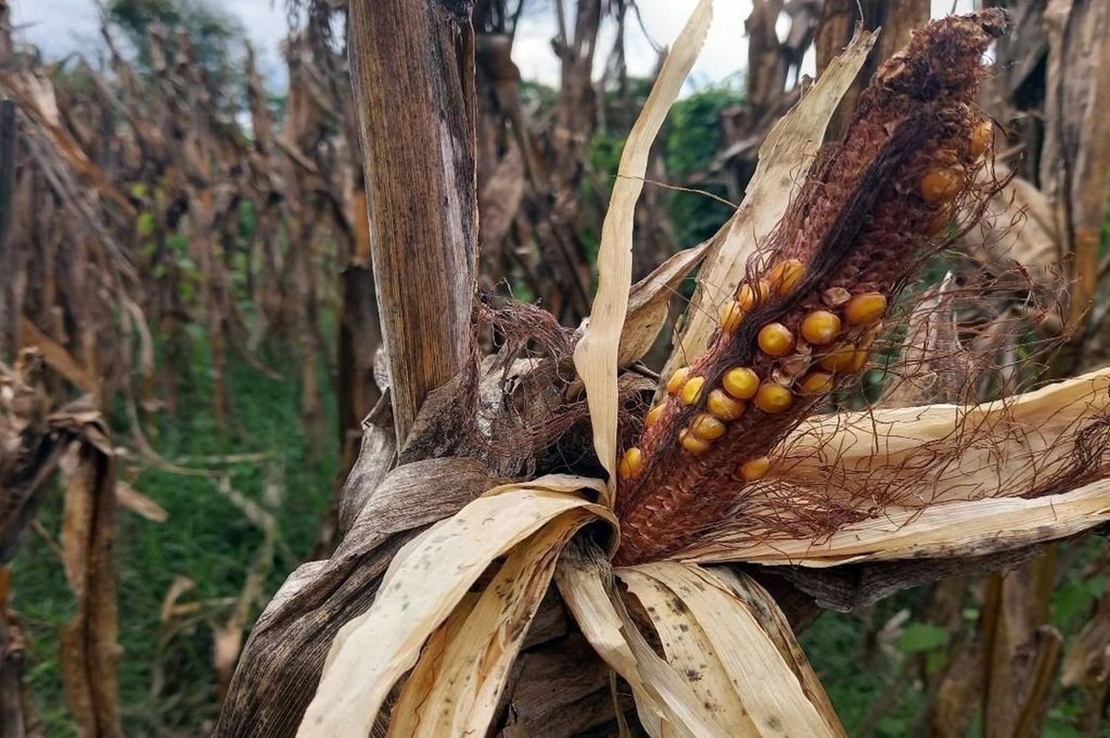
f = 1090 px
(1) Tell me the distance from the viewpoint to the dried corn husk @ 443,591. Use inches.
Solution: Around 10.2 inches
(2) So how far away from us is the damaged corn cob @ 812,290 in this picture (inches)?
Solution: Around 10.4 inches
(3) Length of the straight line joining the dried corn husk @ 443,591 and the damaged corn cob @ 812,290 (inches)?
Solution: Around 4.5 inches
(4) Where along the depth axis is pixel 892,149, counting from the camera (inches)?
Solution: Around 9.5 inches
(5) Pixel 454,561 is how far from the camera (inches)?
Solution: Around 10.5 inches
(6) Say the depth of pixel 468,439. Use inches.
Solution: Around 12.3 inches
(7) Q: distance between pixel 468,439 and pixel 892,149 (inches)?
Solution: Around 5.5 inches
